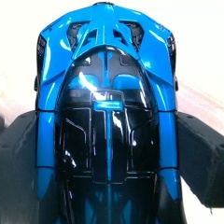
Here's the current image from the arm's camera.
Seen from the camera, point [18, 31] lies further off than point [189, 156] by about 0.23 metres.
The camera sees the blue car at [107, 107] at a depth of 0.08 metres.
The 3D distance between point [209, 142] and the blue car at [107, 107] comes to 0.04 metres.
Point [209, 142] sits 0.07 metres from the camera.
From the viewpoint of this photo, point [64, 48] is 0.08 metres away.
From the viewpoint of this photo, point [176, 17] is 0.31 metres away.
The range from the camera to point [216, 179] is 0.07 metres.
